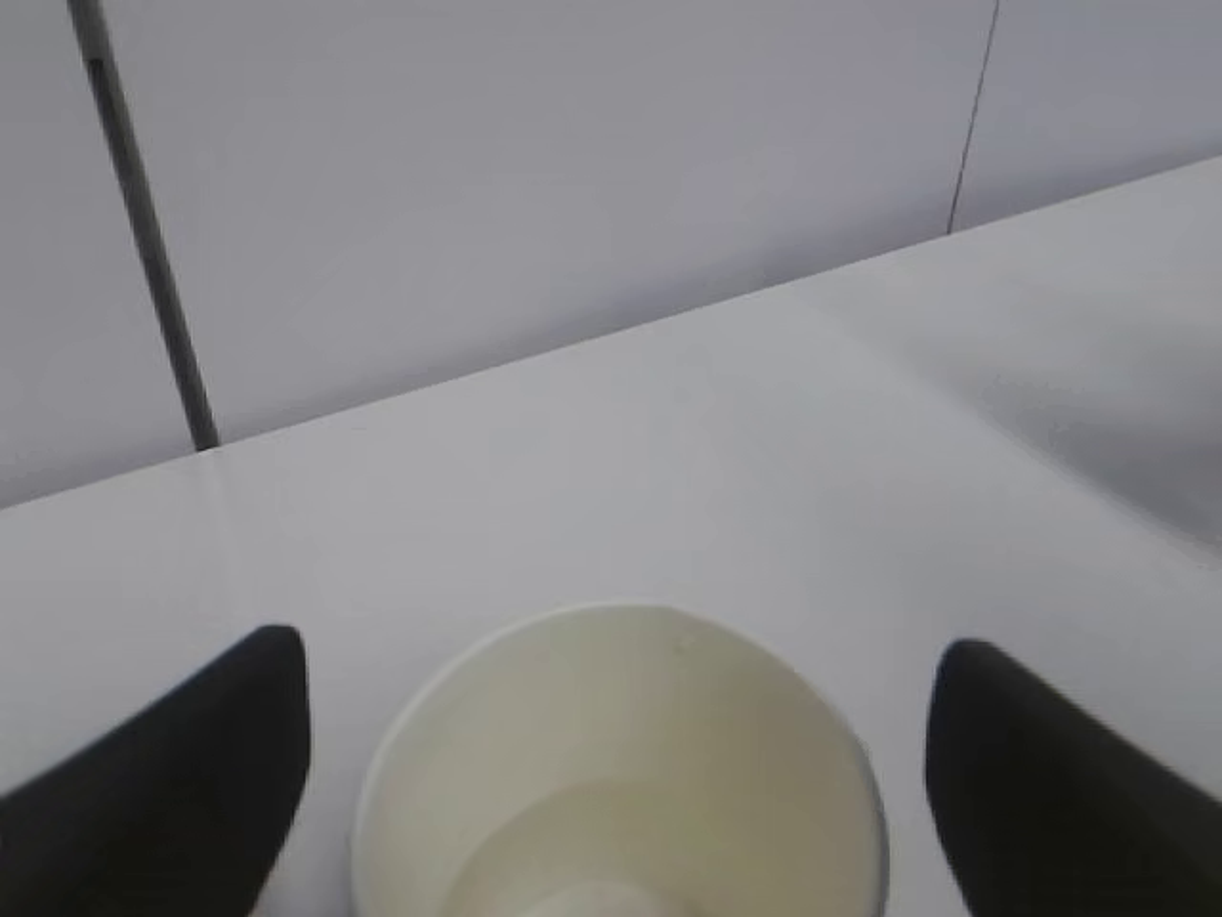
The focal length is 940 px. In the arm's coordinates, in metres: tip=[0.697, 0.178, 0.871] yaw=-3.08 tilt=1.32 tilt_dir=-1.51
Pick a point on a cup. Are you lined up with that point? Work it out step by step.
Cup: at (623, 765)
Where the gripper would land if lowered straight down: below the image
Gap right in the image: about -0.002 m
Gap up in the image: about 0.023 m
Image right, in the arm's axes = (cos(yaw), sin(yaw)) = (cos(-3.08), sin(-3.08)) = (-0.998, -0.062)
Image up, in the arm's axes = (-sin(yaw), cos(yaw)) = (0.062, -0.998)
Move = gap right * image right + gap up * image up = -0.002 * (-0.998, -0.062) + 0.023 * (0.062, -0.998) = (0.003, -0.023) m
Target = tip + move = (0.697, 0.178) + (0.003, -0.023) = (0.700, 0.155) m
Distance to move = sqrt(0.003^2 + (-0.023)^2) = 0.023 m
Lined up (within 0.02 m)? 0.023 >= 0.02, so no
